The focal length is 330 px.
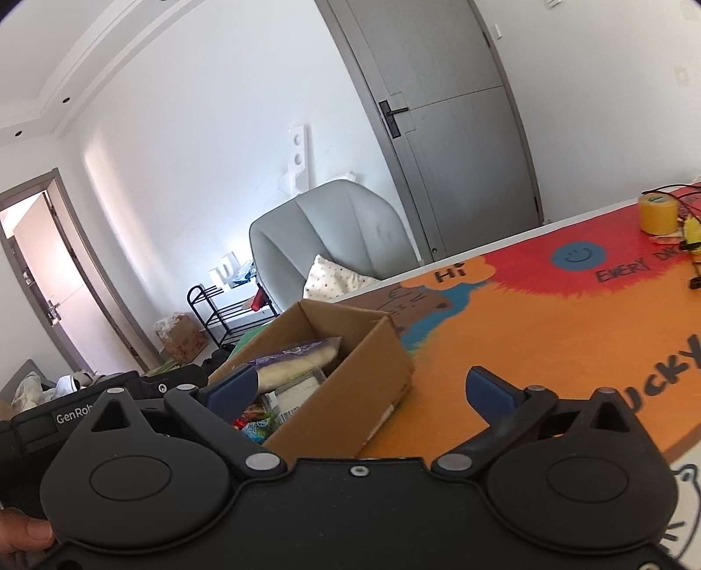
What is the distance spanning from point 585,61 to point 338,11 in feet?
4.609

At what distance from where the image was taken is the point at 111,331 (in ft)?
7.601

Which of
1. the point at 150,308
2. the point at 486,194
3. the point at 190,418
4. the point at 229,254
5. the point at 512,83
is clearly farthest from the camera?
the point at 150,308

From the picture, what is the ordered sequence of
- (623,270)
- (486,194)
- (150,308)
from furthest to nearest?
1. (150,308)
2. (486,194)
3. (623,270)

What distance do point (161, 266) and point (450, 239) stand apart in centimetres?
221.4

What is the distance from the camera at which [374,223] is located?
1.013 m

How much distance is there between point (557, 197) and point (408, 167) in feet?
2.984

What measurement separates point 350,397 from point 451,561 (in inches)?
9.98

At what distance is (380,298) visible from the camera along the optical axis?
57.0cm

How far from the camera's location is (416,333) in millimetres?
445

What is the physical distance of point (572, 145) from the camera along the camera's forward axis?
45.87 inches

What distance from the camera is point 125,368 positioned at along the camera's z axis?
2494 millimetres

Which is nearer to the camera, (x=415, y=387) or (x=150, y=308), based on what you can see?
(x=415, y=387)

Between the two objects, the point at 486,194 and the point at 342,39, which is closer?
the point at 342,39

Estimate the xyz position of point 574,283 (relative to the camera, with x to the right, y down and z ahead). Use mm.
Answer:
(298, -8, 383)

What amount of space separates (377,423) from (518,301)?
254mm

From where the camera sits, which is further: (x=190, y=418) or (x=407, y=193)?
(x=407, y=193)

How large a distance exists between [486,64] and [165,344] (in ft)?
10.109

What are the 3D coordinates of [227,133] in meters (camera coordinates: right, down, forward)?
(-0.843, -0.989, 1.792)

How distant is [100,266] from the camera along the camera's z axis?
2134 millimetres

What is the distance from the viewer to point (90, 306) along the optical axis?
2205mm

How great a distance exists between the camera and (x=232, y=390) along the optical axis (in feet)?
0.357

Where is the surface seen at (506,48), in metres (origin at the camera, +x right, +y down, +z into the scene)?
(0.808, -1.326, 1.304)
